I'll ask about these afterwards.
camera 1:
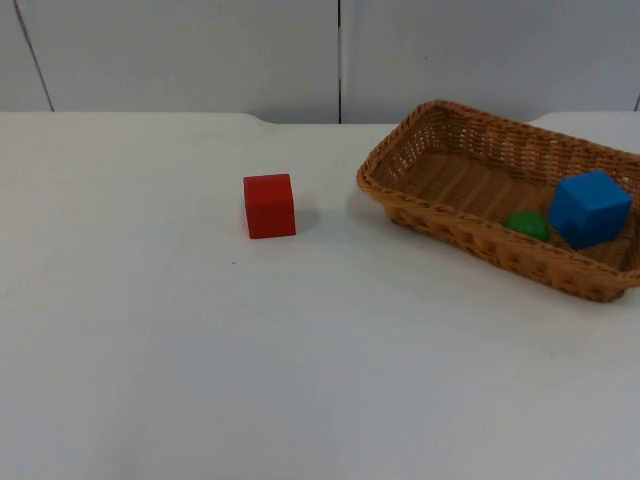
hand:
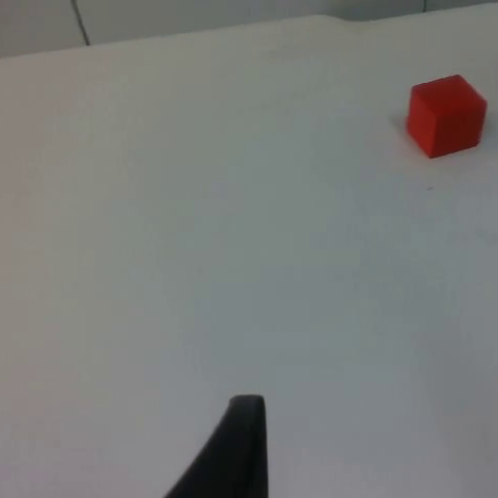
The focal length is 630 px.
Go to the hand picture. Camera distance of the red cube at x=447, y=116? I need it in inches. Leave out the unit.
21.4
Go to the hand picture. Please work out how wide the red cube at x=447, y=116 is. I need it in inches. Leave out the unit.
2.9
